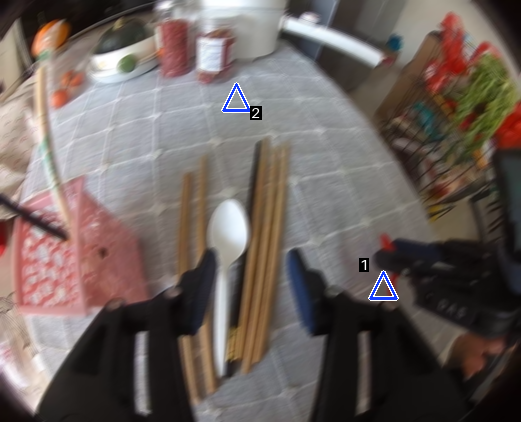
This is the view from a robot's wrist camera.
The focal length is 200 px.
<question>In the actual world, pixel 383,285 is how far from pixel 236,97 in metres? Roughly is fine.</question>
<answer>approx. 0.31 m</answer>
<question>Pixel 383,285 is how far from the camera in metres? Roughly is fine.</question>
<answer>approx. 0.17 m</answer>
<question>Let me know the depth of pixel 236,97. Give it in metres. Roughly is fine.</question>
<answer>approx. 0.26 m</answer>
